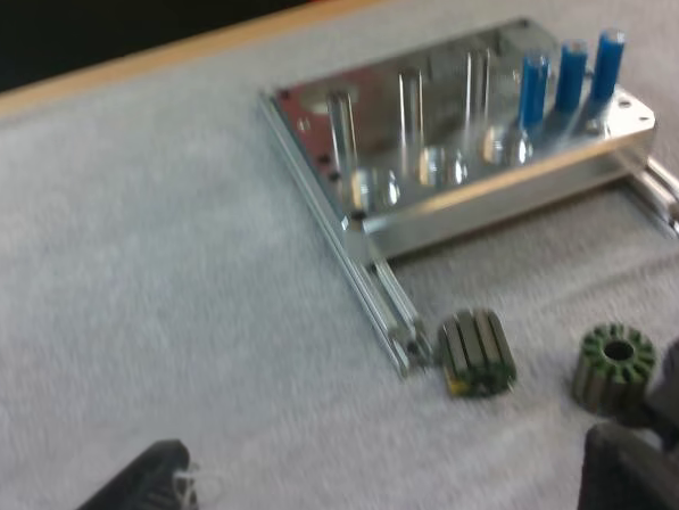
> Say the depth of the ribbed dark cylinder seen at (477,352).
Options: 135 centimeters | 73 centimeters | 40 centimeters | 248 centimeters
40 centimeters
> closest to cam between pixel (126,288) and pixel (678,14)?
Options: pixel (126,288) | pixel (678,14)
pixel (126,288)
> What's the distance to pixel (369,192) from the camera position?
Options: 48 centimeters | 101 centimeters | 11 centimeters | 23 centimeters
48 centimeters
> In terms of distance to the camera, which is greater: pixel (300,65) or pixel (190,187)?
Options: pixel (190,187) | pixel (300,65)
pixel (300,65)
> Would you say pixel (519,223) sits under 30 centimeters away from the camera?
Options: No | Yes
No
> How far into the scene is pixel (611,222), counting from the camera?
Options: 103 centimeters | 51 centimeters
51 centimeters
